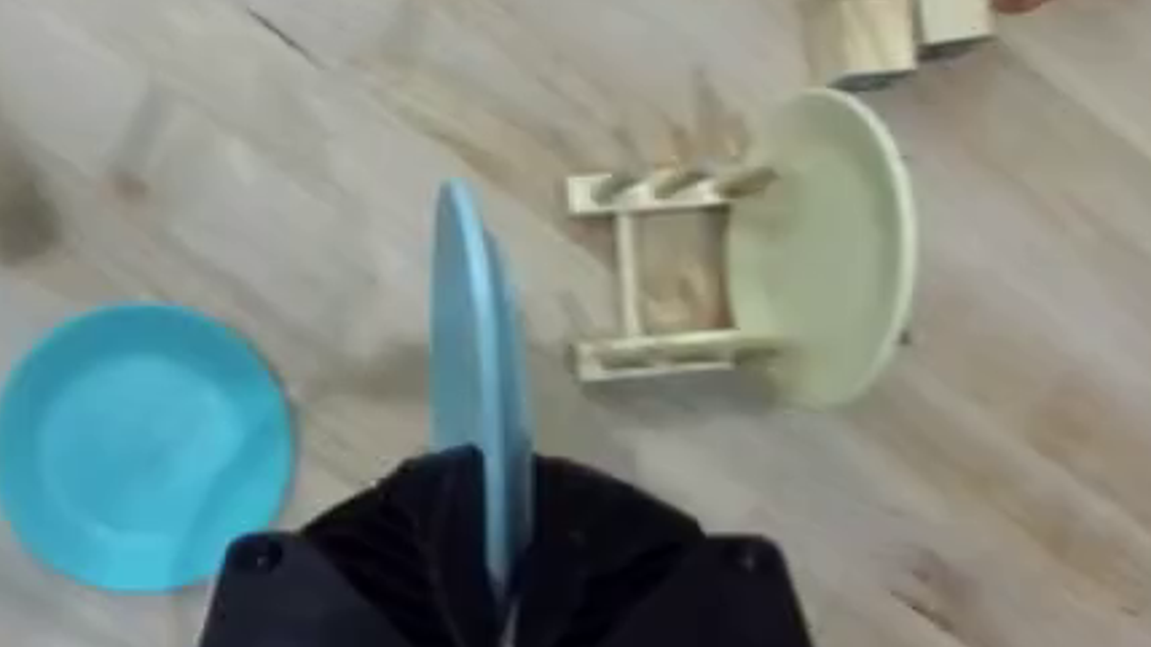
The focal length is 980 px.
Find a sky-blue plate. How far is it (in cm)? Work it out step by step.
Position in the image: (140, 433)
Edge pixels: (24, 545), (252, 349)
Size in the image = sqrt((252 - 24)**2 + (545 - 349)**2) = 301 px
Physical size ~ 11.6 cm
Depth = focal length * physical size / size in the image = 980 * 11.6 / 301 = 37.8 cm
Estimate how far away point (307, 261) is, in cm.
39.7
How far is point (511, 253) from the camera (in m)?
0.407
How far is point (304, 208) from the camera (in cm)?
39.5
